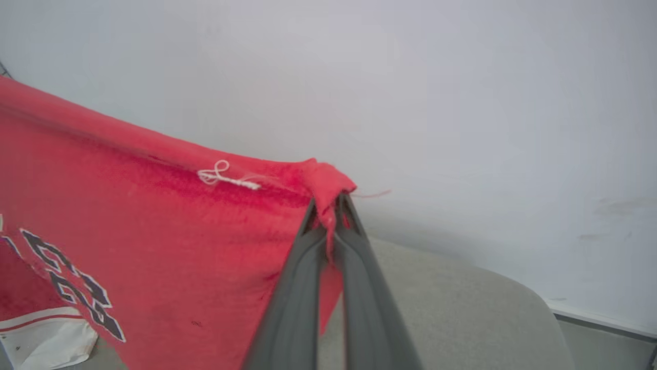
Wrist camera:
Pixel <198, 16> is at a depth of 14.5in.
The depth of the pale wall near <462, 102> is 14.5in.
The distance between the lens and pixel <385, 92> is 15.1in.
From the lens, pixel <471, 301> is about 15.5in away.
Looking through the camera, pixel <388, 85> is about 14.8in away.
